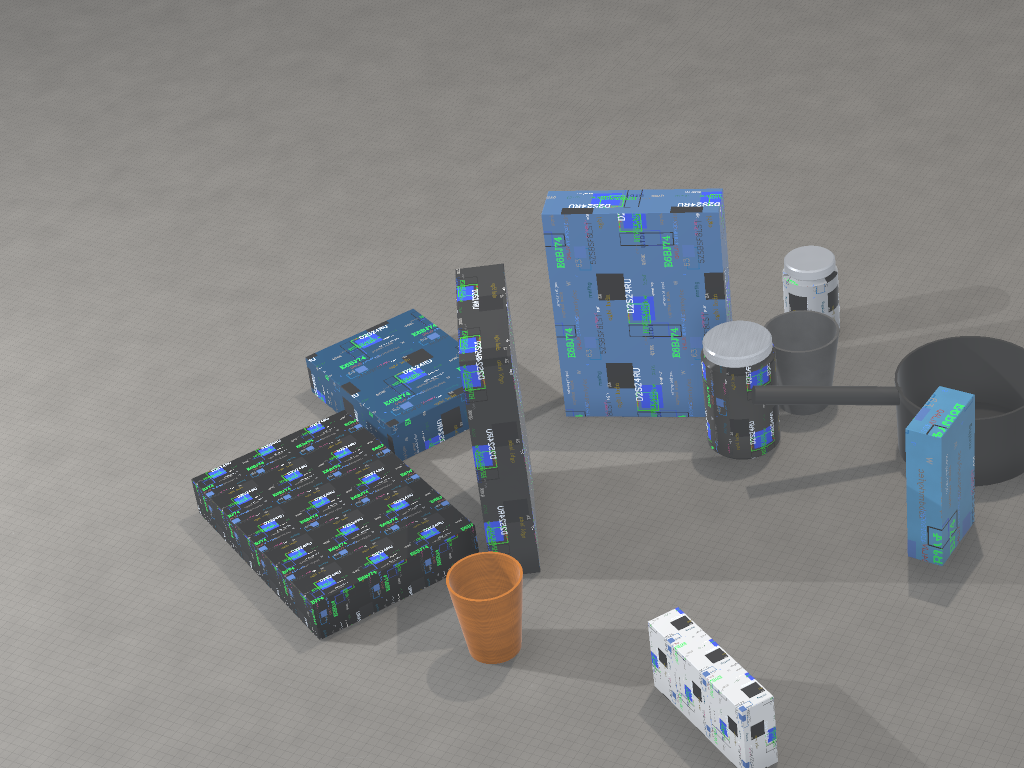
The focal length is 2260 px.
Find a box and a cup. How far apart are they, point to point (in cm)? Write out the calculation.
Box: pixel (713, 691), depth ≈ 222.8 cm
Cup: pixel (488, 604), depth ≈ 235.6 cm
Gap across the image ≈ 23.5 cm
Depth gap = 235.6 - 222.8 = 12.8 cm
Total distance = √(gap across the image² + depth gap²) = √(23.5² + 12.8²) = 26.8 cm
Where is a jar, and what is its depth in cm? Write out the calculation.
Pixel: (811, 281)
Edge pixels: (783, 288), (838, 286)
Apparent span = √((838 - 783)² + (288 - 286)²) = 55 px
Real span ≈ 6.8 cm
Depth = focal length × real span / apparent span = 2260 × 6.8 / 55 = 279.4 cm
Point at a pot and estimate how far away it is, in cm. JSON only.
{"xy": [948, 368], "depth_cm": 267.8}
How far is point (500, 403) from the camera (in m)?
2.404
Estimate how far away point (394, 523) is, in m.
2.555
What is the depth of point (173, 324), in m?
3.064
